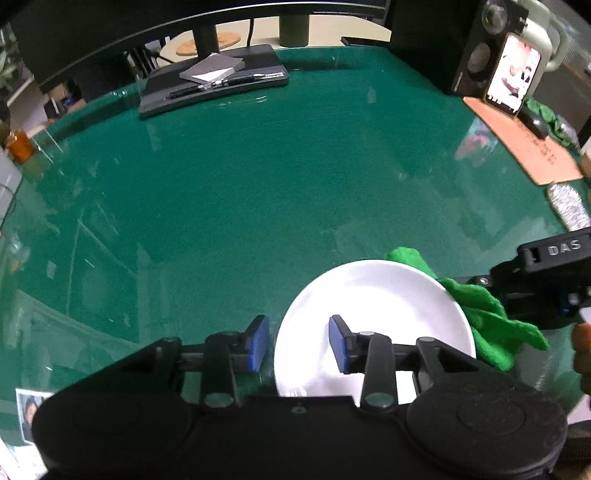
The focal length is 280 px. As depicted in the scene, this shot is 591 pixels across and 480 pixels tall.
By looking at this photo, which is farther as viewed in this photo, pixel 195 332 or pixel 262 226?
pixel 262 226

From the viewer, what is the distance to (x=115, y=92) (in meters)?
0.355

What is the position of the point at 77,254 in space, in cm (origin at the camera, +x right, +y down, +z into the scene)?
(-21.8, -0.2, 20.3)

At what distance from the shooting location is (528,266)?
10.9cm

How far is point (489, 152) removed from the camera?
0.283 m

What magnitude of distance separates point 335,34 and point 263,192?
0.678 m

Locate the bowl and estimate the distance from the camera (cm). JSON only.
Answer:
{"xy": [373, 318], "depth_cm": 16.1}

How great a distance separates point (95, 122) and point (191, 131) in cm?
21.8

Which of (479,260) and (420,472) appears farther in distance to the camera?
(479,260)

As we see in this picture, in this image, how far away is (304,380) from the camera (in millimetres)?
140

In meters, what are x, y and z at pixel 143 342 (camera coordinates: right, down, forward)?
(-0.115, 0.063, 0.171)

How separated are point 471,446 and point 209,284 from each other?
187 mm

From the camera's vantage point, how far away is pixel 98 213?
0.225m

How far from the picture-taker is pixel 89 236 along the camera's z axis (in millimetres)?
212

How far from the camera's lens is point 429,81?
0.368 m

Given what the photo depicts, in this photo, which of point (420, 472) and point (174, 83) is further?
point (174, 83)

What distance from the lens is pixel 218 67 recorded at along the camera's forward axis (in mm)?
321
